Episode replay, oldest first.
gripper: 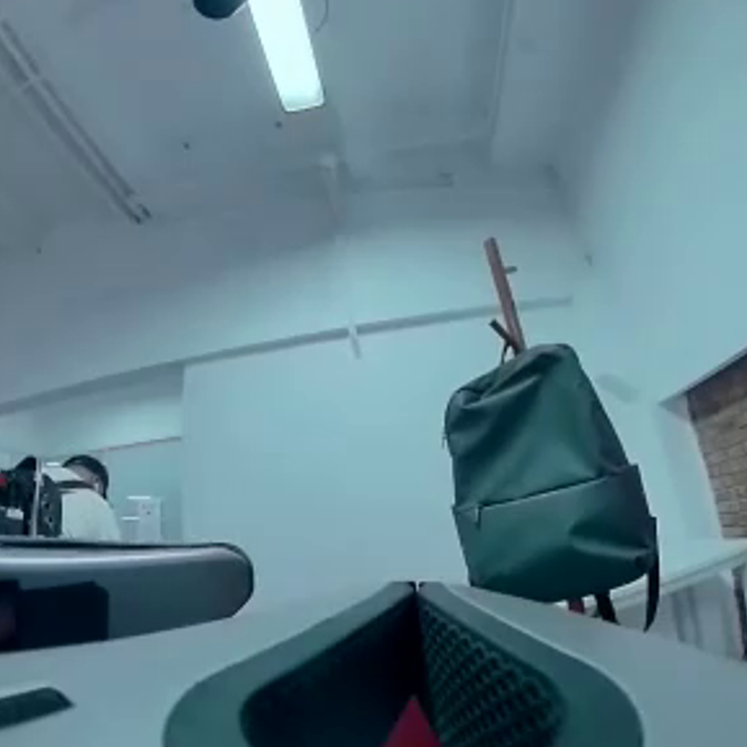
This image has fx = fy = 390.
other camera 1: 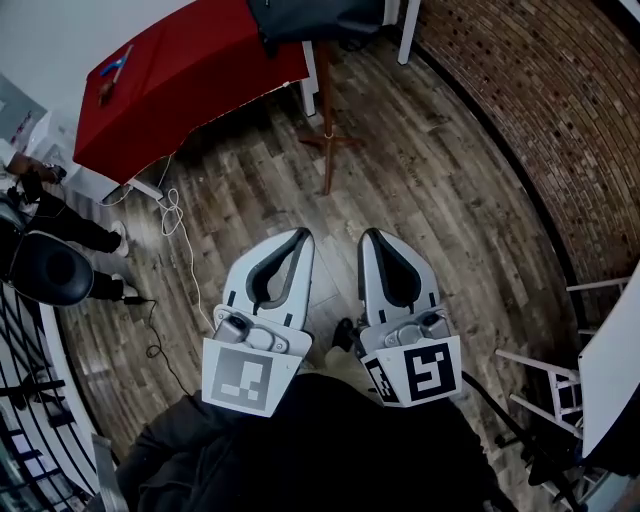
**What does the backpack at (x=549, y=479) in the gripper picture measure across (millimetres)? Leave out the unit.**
293

